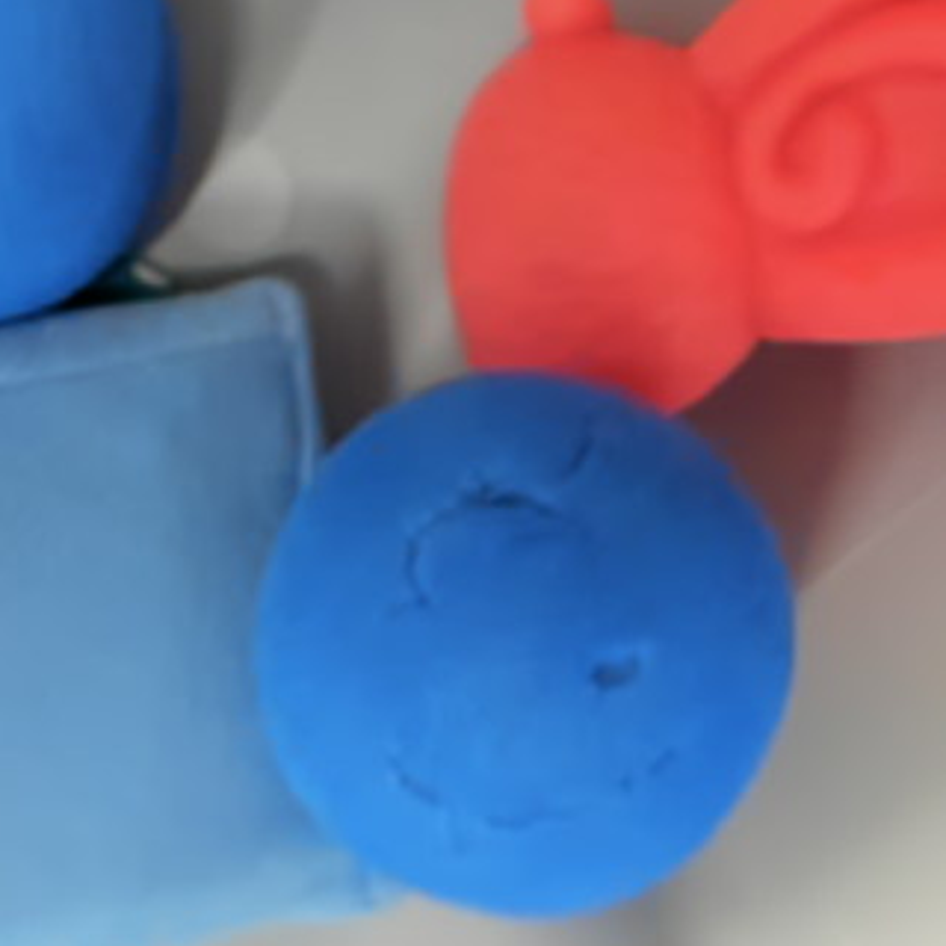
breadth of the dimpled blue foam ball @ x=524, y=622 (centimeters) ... 5.6
